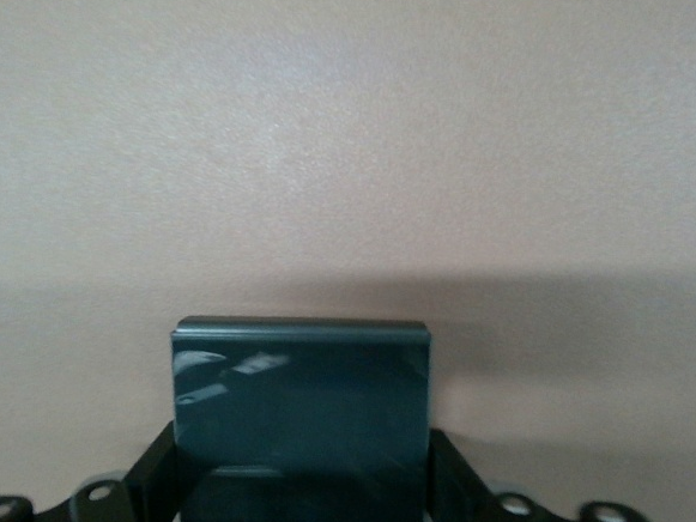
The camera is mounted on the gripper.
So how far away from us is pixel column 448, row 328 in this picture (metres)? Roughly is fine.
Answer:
0.14
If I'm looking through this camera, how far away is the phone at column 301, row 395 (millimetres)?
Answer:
124
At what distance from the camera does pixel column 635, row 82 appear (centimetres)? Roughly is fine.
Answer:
13
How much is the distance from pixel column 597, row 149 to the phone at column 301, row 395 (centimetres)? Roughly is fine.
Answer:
11
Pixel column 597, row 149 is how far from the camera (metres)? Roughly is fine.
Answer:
0.13
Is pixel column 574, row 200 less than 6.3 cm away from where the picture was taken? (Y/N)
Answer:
N.
